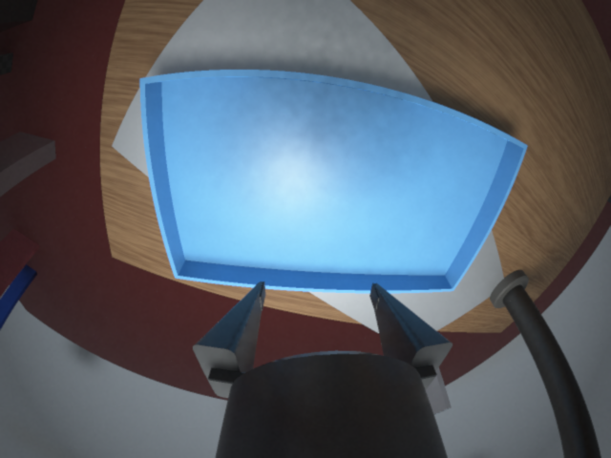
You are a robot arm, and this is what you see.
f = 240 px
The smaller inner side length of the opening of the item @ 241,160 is 195 mm.
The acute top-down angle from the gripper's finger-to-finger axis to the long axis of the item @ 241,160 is 5°.
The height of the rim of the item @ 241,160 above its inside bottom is 26 mm.
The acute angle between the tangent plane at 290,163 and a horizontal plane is 0°.
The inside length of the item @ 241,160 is 339 mm.
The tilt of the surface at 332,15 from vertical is 90°.
